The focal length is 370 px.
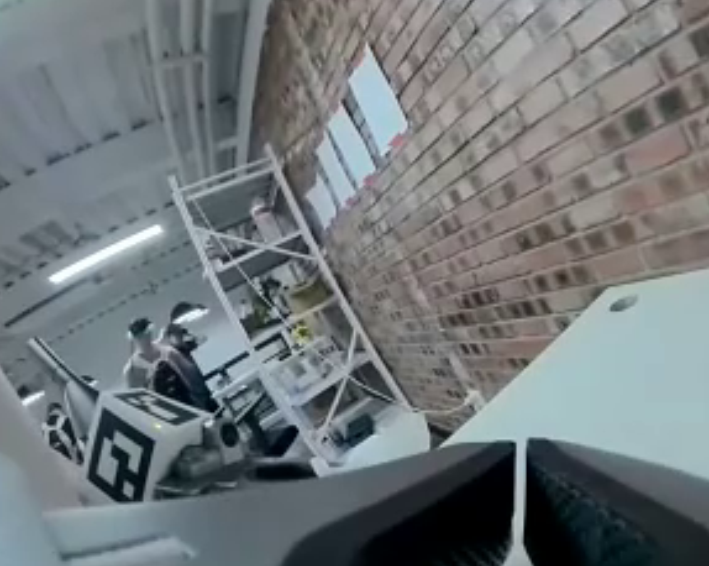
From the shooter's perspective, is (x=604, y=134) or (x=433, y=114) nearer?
(x=604, y=134)

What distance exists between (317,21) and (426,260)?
991 millimetres

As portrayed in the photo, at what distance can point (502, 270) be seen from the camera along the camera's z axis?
0.954 m

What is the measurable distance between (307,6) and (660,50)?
1.367m

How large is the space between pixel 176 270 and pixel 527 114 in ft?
14.654

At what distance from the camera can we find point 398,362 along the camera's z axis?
84.08 inches

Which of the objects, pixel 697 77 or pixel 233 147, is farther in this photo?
pixel 233 147

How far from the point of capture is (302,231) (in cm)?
237.3

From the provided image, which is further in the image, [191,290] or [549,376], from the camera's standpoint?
[191,290]

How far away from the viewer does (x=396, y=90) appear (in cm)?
103.3

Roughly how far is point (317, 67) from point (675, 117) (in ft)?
4.505

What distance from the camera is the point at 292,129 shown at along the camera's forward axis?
1.992m

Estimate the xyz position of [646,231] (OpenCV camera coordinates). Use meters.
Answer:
(0.508, -0.093, 0.520)

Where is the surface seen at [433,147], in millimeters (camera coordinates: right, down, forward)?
(199, -376, 990)

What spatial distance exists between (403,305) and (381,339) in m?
0.594

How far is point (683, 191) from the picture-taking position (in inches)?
16.78

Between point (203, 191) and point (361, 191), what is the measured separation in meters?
1.186

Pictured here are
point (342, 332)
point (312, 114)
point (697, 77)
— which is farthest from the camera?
point (342, 332)

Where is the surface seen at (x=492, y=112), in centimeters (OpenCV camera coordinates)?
(28.1, -38.2, 74.0)

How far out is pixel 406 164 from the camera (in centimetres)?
115.1

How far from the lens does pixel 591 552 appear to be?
0.063m

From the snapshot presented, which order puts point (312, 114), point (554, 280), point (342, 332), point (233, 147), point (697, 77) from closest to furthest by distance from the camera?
point (697, 77) → point (554, 280) → point (312, 114) → point (342, 332) → point (233, 147)

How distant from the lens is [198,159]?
3.355m
